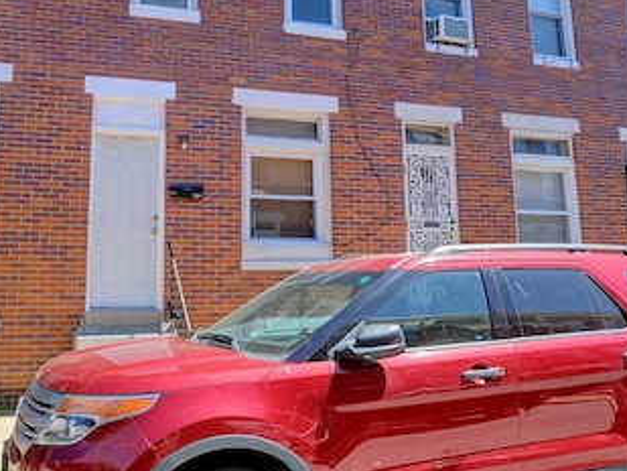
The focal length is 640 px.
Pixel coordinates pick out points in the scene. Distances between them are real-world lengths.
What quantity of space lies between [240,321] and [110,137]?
4478 millimetres

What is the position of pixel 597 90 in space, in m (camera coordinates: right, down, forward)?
(4.65, -2.46, 11.33)

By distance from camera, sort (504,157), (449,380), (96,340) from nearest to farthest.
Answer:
(449,380)
(96,340)
(504,157)

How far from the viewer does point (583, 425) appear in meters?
4.14

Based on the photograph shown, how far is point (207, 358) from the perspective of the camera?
3521 millimetres

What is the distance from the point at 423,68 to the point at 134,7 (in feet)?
14.5

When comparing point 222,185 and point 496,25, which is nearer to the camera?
point 222,185

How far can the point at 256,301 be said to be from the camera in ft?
15.2

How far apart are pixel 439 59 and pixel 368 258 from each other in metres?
6.43

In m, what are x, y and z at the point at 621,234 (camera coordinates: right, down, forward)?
(4.85, -0.08, 11.20)

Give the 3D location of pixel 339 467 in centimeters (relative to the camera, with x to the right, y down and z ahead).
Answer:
(11, 116, 342)

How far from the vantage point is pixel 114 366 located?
340cm

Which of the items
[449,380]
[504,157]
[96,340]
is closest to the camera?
[449,380]

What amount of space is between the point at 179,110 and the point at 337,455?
576cm

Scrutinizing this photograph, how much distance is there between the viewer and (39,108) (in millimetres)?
7388

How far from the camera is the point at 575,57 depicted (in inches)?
443

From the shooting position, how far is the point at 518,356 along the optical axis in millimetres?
4001

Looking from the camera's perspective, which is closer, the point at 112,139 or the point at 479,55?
the point at 112,139

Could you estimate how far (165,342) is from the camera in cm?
411

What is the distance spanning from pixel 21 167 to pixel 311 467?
18.4 feet

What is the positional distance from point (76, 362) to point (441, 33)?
806 cm

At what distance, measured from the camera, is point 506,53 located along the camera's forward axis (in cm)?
1062

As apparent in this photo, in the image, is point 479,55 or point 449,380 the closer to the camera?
point 449,380
